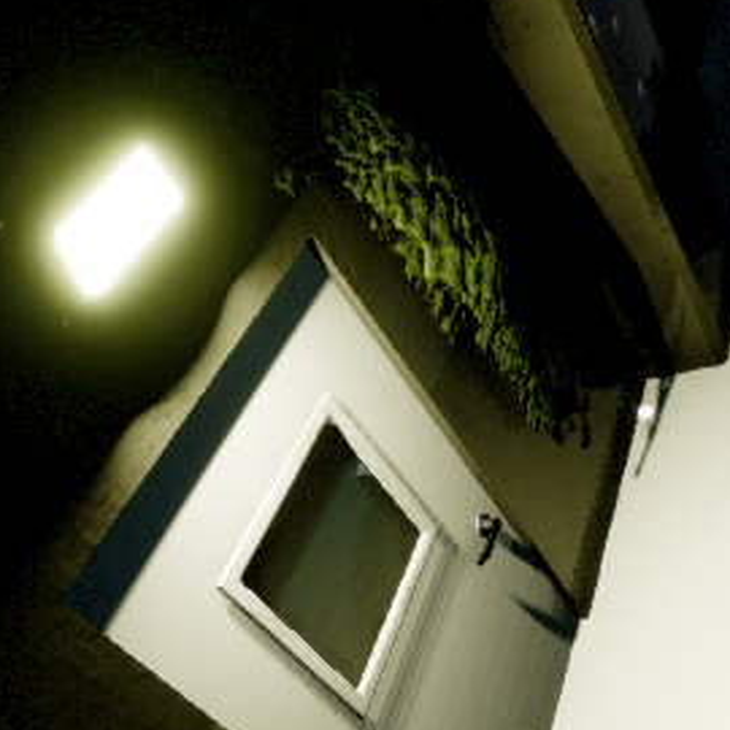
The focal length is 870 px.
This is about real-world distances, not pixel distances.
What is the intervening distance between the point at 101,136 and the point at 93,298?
446 mm

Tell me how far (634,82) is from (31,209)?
3.31 m

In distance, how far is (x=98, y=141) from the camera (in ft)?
7.69

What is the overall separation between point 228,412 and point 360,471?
0.65m

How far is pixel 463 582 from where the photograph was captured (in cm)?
348

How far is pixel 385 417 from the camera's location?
3.28 m

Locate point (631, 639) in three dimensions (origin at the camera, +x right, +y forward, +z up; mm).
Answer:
(1270, 3928, -1313)

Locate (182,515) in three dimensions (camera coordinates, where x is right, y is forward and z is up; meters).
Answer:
(-0.51, 2.50, -0.44)

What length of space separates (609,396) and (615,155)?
4.28 feet

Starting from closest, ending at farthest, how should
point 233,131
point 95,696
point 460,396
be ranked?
point 95,696, point 233,131, point 460,396

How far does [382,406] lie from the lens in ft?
10.8

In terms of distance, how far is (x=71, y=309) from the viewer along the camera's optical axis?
2198mm

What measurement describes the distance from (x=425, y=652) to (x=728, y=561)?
1679 millimetres

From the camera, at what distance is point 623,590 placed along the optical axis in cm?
417

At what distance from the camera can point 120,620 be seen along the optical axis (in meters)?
2.28

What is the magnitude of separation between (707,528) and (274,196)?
2705 mm

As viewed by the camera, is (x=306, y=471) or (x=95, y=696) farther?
(x=306, y=471)

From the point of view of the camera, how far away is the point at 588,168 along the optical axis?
4.46 metres

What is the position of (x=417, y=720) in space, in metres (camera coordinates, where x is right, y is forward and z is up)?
(0.20, 3.10, -1.32)

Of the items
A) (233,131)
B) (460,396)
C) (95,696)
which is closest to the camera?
(95,696)

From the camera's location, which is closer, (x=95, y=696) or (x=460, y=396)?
(x=95, y=696)

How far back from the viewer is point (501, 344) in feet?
12.0
